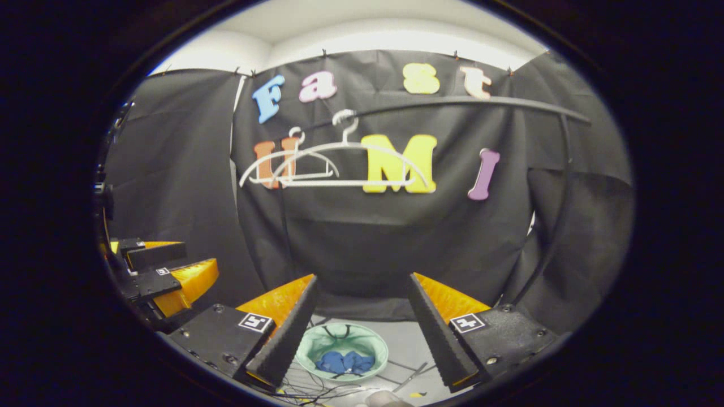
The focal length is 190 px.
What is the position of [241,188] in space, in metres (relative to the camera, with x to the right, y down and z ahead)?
(-0.787, -0.143, 0.967)

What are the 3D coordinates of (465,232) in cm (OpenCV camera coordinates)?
(56.1, 15.3, 87.7)

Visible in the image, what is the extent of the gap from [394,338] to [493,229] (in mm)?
1095

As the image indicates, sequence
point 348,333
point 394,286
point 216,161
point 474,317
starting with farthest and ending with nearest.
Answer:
point 394,286 > point 216,161 > point 348,333 > point 474,317

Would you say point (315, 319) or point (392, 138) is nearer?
point (392, 138)

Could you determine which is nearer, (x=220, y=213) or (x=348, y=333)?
(x=348, y=333)

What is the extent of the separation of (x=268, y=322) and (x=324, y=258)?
1.00 metres

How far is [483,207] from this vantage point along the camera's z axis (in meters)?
0.82

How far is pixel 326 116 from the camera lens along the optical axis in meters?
0.82

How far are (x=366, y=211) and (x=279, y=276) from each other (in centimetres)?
80.3

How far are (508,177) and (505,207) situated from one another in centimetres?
18.5

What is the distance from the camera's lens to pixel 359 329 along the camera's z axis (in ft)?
1.88

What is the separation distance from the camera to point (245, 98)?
2.581ft

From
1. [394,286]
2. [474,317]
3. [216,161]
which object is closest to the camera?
[474,317]

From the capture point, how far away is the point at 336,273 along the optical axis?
1.04 metres

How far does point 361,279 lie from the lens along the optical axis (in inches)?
40.98

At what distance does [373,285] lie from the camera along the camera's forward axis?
1.05 meters

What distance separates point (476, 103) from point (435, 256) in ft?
3.05

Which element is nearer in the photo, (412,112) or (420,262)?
(412,112)

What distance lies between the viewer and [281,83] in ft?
2.50

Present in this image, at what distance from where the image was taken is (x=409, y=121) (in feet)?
2.54

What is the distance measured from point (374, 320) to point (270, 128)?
169.5cm

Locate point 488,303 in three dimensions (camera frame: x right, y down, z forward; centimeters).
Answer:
(96.0, 83.0, 95.0)
